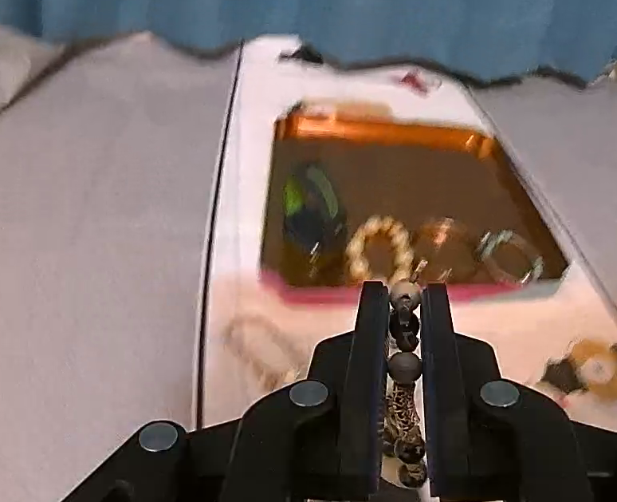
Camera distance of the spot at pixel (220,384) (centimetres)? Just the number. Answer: 30.5
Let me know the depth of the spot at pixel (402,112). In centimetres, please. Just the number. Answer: 58.4
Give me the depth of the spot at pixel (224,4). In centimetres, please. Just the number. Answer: 59.7
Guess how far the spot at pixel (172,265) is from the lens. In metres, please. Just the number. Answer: 0.378
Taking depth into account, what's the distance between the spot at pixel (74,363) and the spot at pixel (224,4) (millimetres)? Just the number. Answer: 501
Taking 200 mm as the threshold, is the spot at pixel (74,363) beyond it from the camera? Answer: Yes.
